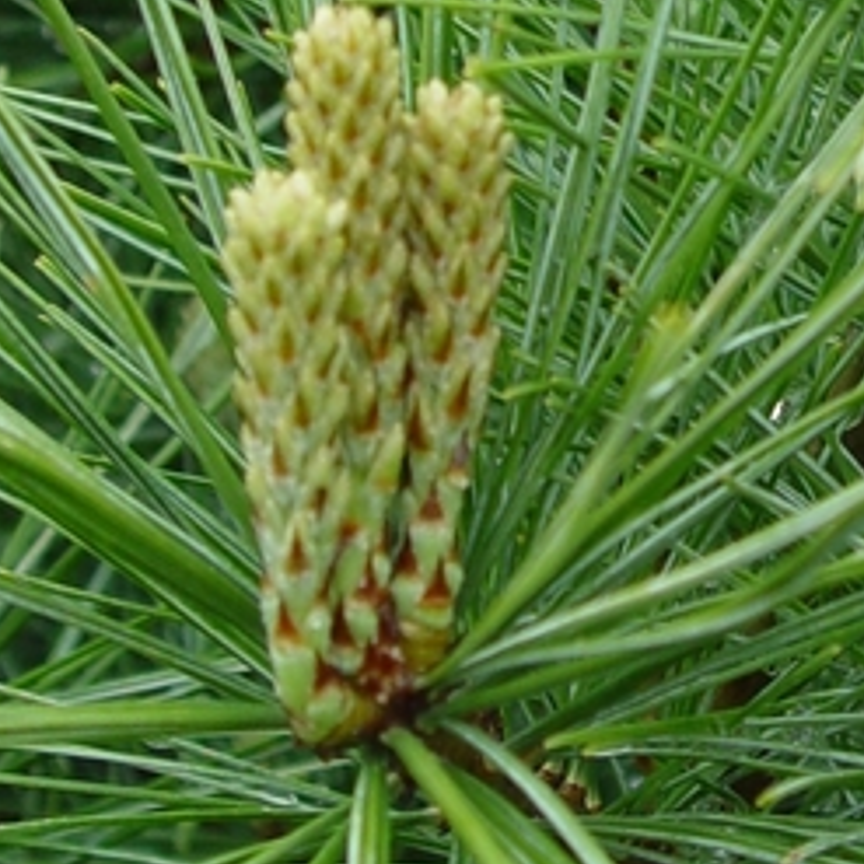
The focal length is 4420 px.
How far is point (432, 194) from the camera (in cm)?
32.9
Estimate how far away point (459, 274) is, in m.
0.333
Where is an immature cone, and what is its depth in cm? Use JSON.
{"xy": [365, 365], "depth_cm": 33.0}
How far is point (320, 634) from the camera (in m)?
0.332
